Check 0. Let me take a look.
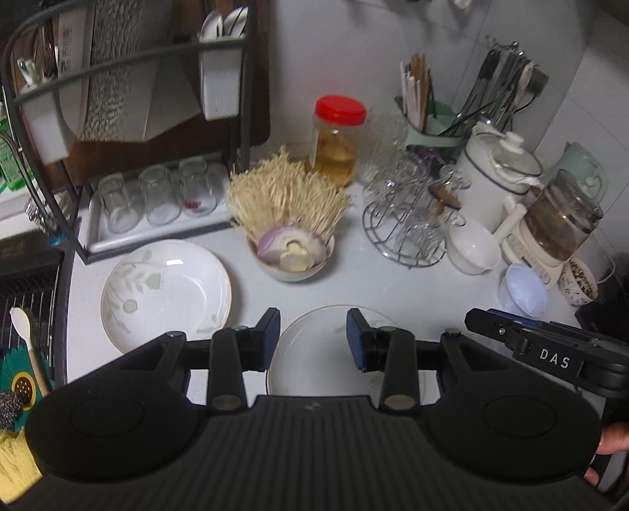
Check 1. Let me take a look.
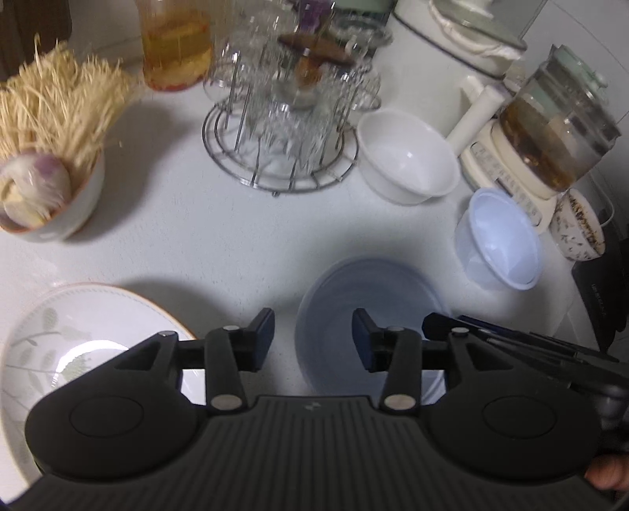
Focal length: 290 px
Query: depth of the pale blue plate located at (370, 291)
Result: roughly 21.7 cm
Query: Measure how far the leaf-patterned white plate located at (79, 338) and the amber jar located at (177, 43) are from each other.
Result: roughly 32.4 cm
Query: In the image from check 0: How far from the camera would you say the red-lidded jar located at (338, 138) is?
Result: roughly 49.6 cm
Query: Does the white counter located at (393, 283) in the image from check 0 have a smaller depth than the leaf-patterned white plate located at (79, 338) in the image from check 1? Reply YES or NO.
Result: NO
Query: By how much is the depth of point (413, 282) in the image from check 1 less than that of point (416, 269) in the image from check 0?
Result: 27.7 cm
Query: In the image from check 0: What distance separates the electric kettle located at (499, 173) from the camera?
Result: roughly 46.6 cm
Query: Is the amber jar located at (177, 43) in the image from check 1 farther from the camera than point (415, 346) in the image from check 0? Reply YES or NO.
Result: YES
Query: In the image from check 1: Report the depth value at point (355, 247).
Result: roughly 26.7 cm
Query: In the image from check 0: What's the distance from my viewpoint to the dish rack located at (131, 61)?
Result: roughly 21.4 cm
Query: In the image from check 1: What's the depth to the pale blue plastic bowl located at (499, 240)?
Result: roughly 31.5 cm
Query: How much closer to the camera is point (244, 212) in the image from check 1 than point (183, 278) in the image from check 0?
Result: 13.9 cm
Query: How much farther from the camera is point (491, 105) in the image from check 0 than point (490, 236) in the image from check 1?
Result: 23.8 cm
